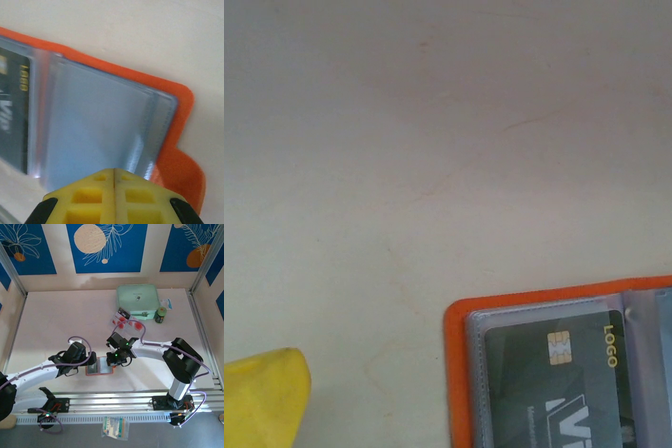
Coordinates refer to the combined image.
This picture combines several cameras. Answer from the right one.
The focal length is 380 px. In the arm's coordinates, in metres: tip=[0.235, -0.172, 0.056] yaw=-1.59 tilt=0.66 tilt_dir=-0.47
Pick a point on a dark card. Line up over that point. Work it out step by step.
Dark card: pixel (564, 390)
Where the gripper would land: (456, 342)
Gap right in the image ~ 0.036 m
Gap up in the image ~ -0.017 m
Image right, in the arm's axes = (cos(yaw), sin(yaw)) = (cos(-1.59), sin(-1.59)) = (-0.019, -1.000)
Image up, in the arm's axes = (-sin(yaw), cos(yaw)) = (1.000, -0.019)
Move = gap right * image right + gap up * image up = 0.036 * (-0.019, -1.000) + (-0.017) * (1.000, -0.019) = (-0.018, -0.036) m
New position = tip + move = (0.235, -0.172) + (-0.018, -0.036) = (0.217, -0.208) m
Distance to move = sqrt((-0.018)**2 + (-0.036)**2) = 0.040 m
Lined up already (within 0.02 m)? 0.040 >= 0.02, so no
